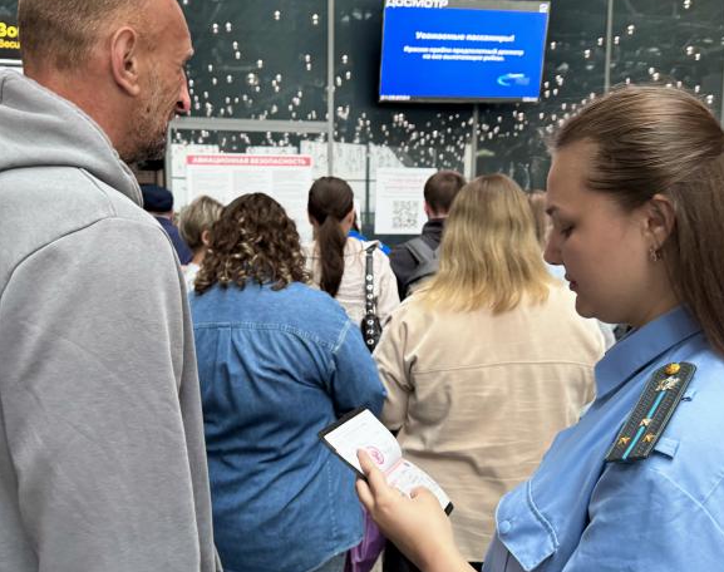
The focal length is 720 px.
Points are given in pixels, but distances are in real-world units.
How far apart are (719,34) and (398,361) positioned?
7.04 metres

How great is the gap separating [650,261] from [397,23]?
5774 millimetres

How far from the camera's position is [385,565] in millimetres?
3066

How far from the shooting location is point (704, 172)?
0.88 metres

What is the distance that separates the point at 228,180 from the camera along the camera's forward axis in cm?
618

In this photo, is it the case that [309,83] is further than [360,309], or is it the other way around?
[309,83]

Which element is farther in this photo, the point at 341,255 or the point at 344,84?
the point at 344,84

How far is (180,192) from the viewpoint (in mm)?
6085

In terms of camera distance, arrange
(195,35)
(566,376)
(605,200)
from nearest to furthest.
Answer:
1. (605,200)
2. (566,376)
3. (195,35)

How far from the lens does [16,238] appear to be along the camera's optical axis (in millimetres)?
862

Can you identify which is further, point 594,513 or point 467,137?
point 467,137

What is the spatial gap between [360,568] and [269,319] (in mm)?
1064

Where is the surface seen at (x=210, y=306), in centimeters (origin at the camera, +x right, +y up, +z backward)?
(-39, -5, -182)

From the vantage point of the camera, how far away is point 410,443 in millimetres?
2092

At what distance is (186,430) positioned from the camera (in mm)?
1050

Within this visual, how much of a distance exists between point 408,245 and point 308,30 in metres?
3.22

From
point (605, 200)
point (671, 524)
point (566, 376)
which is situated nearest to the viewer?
point (671, 524)

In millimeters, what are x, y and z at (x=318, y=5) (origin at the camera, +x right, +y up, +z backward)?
(-388, 2442, -6358)

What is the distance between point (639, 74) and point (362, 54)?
286 centimetres

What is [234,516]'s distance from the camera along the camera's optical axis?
5.90ft

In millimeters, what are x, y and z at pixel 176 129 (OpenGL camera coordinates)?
(-1560, 1307, -6025)

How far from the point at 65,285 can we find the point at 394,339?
1315 millimetres

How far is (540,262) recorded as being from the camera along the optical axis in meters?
2.08
